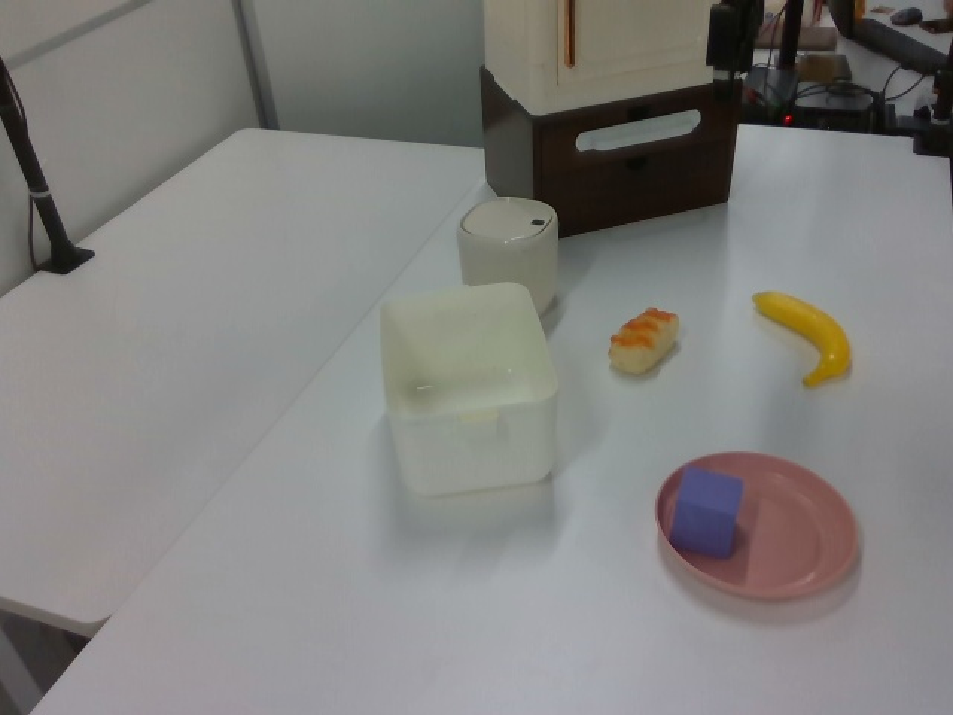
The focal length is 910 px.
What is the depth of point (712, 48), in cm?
93.8
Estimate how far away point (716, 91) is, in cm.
97.8
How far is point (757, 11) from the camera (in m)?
0.978
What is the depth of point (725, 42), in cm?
92.9
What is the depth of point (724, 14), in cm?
91.8
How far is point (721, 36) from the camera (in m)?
0.929
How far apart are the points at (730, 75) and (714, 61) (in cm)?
3.5
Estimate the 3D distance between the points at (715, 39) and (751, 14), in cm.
5.6
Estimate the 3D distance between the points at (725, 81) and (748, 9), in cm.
7.4
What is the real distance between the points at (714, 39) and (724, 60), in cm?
2.4
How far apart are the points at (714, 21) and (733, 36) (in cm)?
2.5
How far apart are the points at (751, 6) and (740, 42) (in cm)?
3.9
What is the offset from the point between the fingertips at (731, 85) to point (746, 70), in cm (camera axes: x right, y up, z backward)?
2.5, 2.5, -2.7
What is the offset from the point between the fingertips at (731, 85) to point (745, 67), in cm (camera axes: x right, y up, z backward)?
2.3, 2.8, -2.6
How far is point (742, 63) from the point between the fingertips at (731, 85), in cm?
4.5
